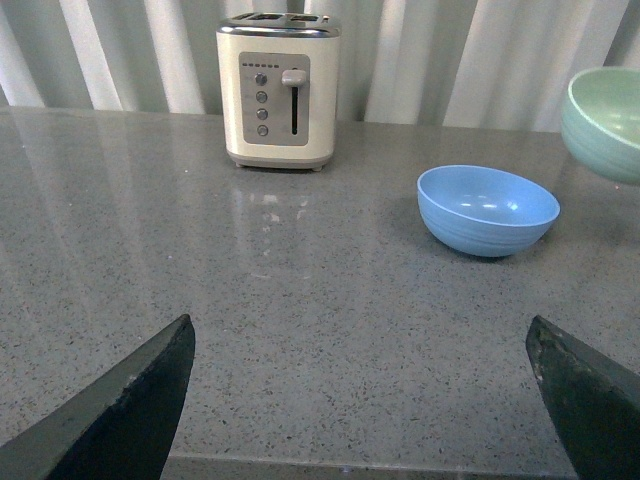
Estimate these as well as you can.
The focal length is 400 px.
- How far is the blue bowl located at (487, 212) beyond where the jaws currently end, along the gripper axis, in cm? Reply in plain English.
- The approach depth from the fingertips to the blue bowl located at (487, 212) is about 33 cm.
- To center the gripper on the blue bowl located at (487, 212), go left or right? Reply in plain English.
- The blue bowl located at (487, 212) is positioned to the gripper's right.
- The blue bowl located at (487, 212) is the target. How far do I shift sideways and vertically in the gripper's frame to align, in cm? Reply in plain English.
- To line the gripper up with the blue bowl located at (487, 212) in its own frame, it should move 18 cm right and 12 cm down.
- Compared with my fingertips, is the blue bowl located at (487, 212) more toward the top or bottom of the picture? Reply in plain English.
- The blue bowl located at (487, 212) is nearer the top of the picture than the fingertips.
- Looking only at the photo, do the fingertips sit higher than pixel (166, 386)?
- Yes.
